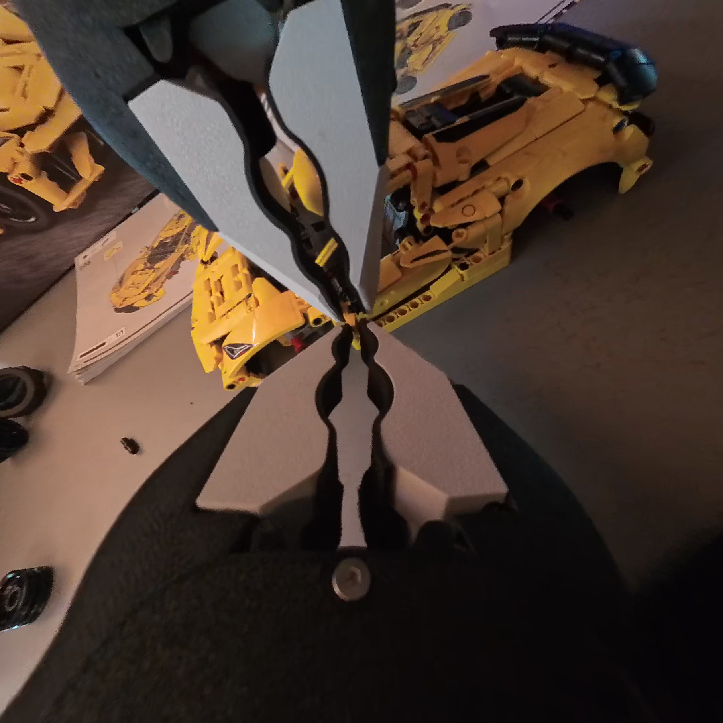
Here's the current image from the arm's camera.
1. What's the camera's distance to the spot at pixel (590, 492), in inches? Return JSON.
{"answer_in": 5.1}
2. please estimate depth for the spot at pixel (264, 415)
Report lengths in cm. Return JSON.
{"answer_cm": 8.5}
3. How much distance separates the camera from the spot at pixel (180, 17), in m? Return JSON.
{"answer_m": 0.083}
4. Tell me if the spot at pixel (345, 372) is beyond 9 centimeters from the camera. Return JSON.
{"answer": true}
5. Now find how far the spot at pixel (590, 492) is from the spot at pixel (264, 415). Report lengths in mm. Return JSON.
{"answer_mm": 132}
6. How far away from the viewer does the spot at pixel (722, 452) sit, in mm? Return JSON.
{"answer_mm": 121}
